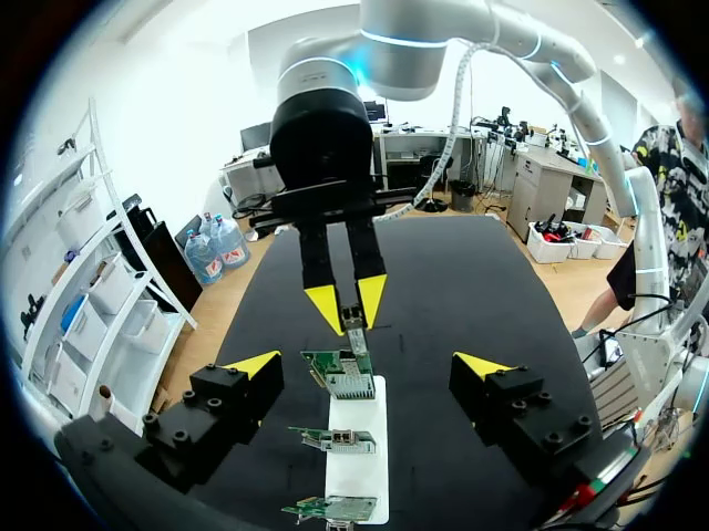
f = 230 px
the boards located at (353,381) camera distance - 9.5 in
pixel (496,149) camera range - 80.9 in
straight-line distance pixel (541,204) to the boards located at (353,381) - 78.3 in
